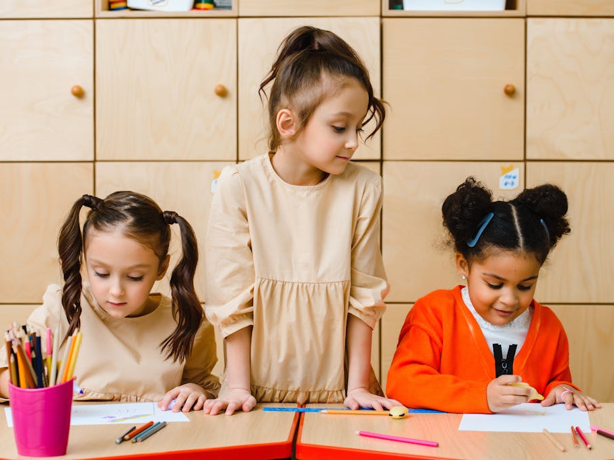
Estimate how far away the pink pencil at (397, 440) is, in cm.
111.9
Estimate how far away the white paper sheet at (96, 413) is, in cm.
128.4
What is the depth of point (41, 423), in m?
1.023
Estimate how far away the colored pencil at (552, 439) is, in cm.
114.0
